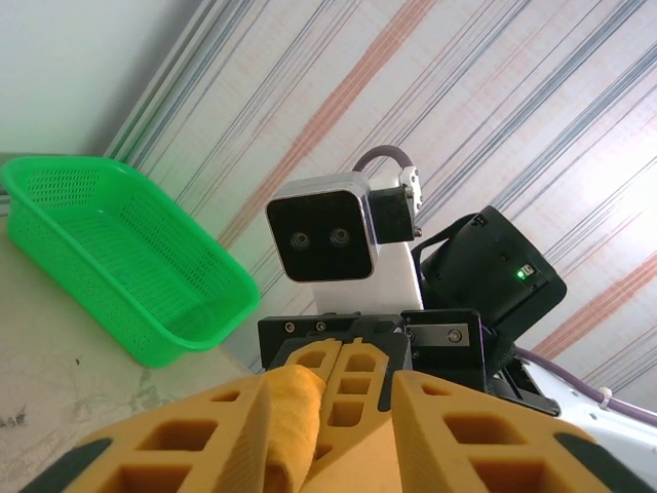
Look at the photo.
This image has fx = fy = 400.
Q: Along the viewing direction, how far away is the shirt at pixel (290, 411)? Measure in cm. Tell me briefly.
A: It's about 10.8cm away.
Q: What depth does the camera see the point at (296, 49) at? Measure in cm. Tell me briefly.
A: Close to 64.8cm.
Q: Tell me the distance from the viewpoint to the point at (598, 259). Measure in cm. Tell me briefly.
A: The depth is 60.8cm.
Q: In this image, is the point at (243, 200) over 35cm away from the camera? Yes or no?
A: Yes.
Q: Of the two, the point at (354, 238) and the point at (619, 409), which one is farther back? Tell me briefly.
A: Farther: the point at (619, 409)
